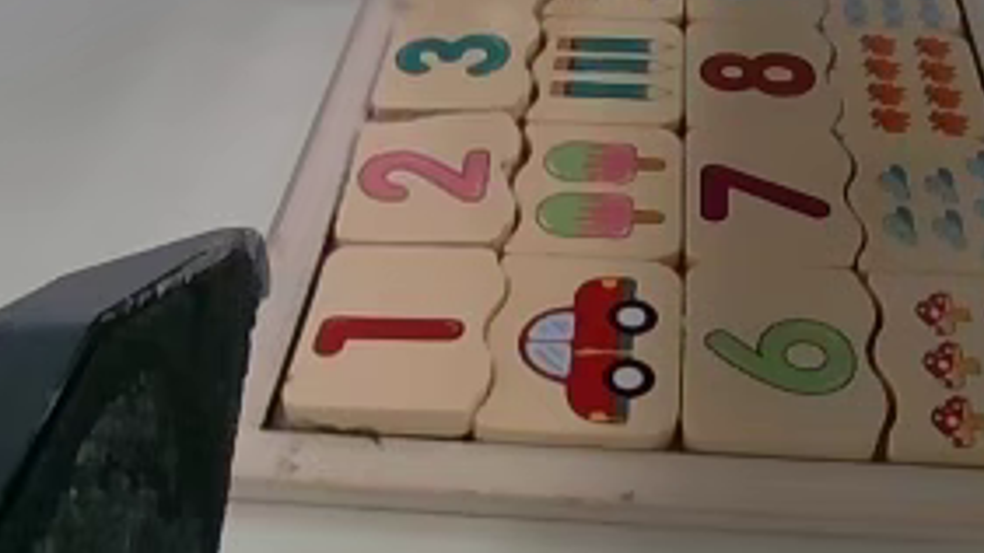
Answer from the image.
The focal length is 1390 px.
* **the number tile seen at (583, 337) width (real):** 2.7cm
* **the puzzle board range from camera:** 22.6cm
